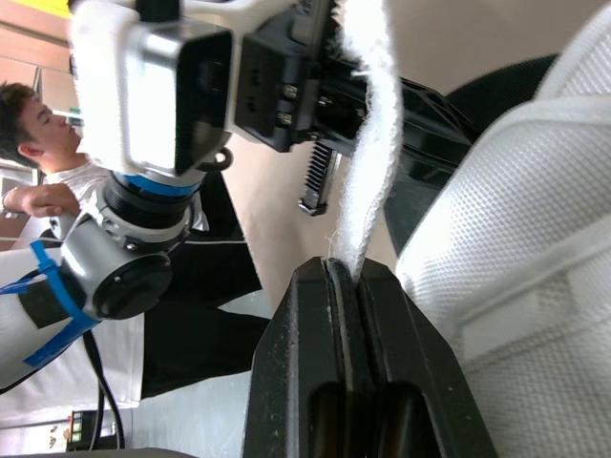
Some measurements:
the spot at pixel <571, 113> observed depth (cm): 8.3
lens-to-spot at pixel <185, 191> distance (cm): 23.1
depth at the spot at pixel <542, 127> (cm): 8.7
estimated depth of the spot at pixel <571, 426> (cm): 6.6
